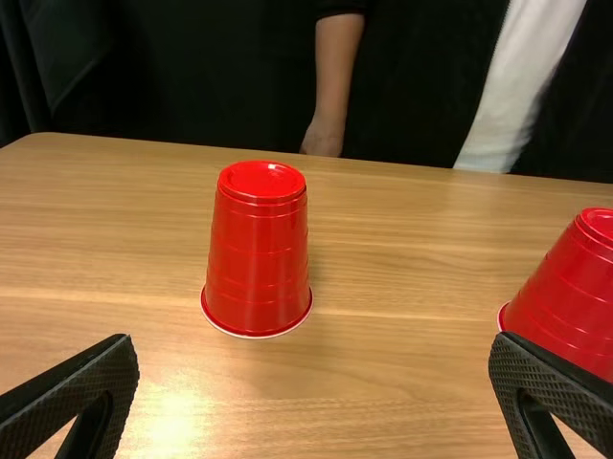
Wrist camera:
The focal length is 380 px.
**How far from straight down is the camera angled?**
approximately 58 degrees

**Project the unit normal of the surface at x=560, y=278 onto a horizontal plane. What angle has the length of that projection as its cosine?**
approximately 9 degrees

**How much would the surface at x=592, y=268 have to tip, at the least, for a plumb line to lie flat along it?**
approximately 11 degrees

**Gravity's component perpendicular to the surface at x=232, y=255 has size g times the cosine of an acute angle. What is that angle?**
approximately 83 degrees

